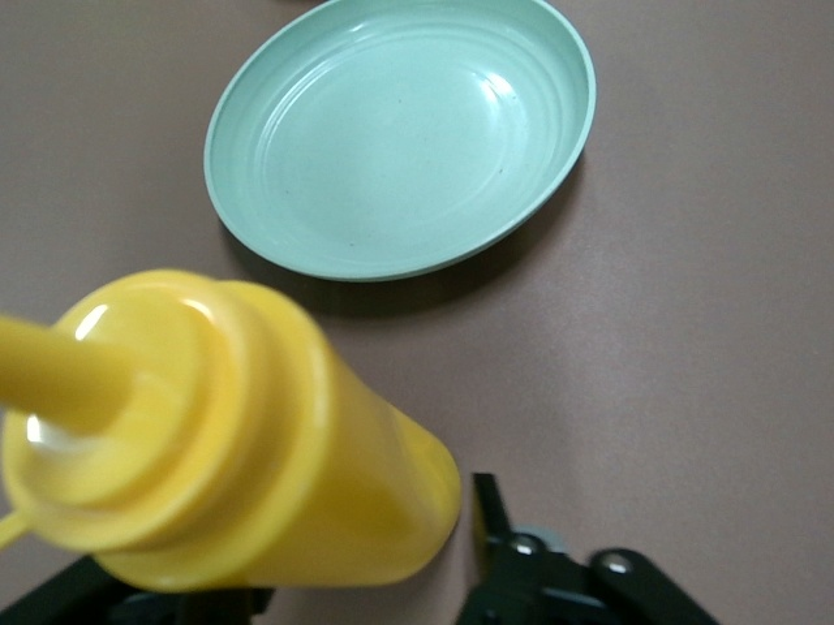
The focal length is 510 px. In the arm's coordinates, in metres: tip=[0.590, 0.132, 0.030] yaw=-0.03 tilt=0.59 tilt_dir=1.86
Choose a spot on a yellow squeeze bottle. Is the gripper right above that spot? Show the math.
Yellow squeeze bottle: pixel (196, 443)
Spot straight below the gripper: (387, 497)
Offset right in the image ≈ 0.006 m, after correcting for the viewing angle (in raw pixels, the point is left of the landing spot)
Offset up in the image ≈ -0.003 m
Image right, in the arm's axes = (cos(yaw), sin(yaw)) = (cos(-0.03), sin(-0.03)) = (1.000, -0.030)
Image up, in the arm's axes = (-sin(yaw), cos(yaw)) = (0.030, 1.000)
Move = offset right · image right + offset up · image up = 0.006 · (1.000, -0.030) + (-0.003) · (0.030, 1.000) = (0.006, -0.003) m
Goal = tip + move = (0.590, 0.132) + (0.006, -0.003) = (0.596, 0.129) m
Length of the move = √(0.006² + (-0.003)²) = 0.007 m
Lined up (within 0.02 m)? 0.007 < 0.02, so yes
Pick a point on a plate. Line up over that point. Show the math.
Plate: pixel (392, 133)
Spot straight below the gripper: (387, 497)
Offset right in the image ≈ -0.008 m
Offset up in the image ≈ 0.187 m
Image right, in the arm's axes = (cos(yaw), sin(yaw)) = (cos(-0.03), sin(-0.03)) = (1.000, -0.030)
Image up, in the arm's axes = (-sin(yaw), cos(yaw)) = (0.030, 1.000)
Move = offset right · image right + offset up · image up = -0.008 · (1.000, -0.030) + 0.187 · (0.030, 1.000) = (-0.002, 0.187) m
Goal = tip + move = (0.590, 0.132) + (-0.002, 0.187) = (0.588, 0.319) m
Length of the move = √((-0.002)² + 0.187²) = 0.187 m
Lined up already (within 0.02 m)? 0.187 ≥ 0.02, so no
